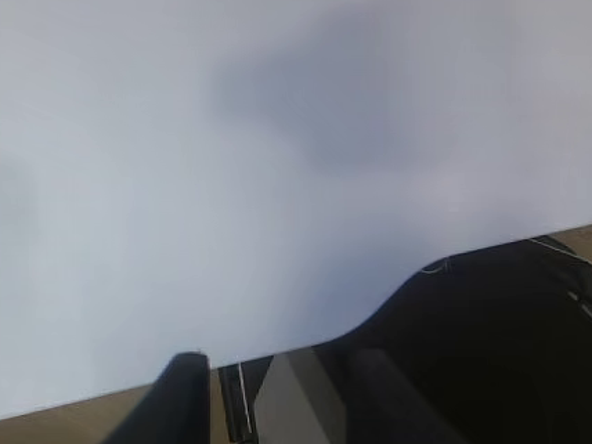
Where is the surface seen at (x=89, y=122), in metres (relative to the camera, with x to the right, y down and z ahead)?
(-0.084, -0.041, 0.275)

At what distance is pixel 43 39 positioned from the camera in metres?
0.269

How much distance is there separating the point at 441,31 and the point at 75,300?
192mm

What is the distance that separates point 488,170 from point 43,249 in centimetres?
19.2

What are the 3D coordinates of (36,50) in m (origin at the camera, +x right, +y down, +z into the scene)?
(-0.104, -0.069, 0.269)

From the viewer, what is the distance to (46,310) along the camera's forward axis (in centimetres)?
27.9

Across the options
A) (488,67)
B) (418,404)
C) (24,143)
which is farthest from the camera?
(488,67)

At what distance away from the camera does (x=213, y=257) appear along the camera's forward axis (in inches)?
11.31

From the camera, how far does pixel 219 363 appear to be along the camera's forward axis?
0.292 metres

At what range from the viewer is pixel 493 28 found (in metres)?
0.296

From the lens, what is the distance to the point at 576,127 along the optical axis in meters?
0.305

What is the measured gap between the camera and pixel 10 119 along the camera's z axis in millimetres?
270

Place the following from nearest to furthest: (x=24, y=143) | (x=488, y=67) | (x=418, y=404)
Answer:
(x=418, y=404), (x=24, y=143), (x=488, y=67)

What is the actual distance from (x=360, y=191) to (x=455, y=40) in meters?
0.076

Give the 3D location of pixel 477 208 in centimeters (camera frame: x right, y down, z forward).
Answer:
(7.9, -0.6, 30.2)

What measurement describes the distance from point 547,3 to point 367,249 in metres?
0.130

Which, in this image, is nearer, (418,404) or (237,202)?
(418,404)

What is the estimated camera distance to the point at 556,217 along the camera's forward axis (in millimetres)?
306

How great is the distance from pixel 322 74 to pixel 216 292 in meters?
0.103

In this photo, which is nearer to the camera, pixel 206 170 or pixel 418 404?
pixel 418 404

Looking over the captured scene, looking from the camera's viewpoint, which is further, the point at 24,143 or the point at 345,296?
the point at 345,296

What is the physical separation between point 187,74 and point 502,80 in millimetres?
135

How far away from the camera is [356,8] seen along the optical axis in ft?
0.941
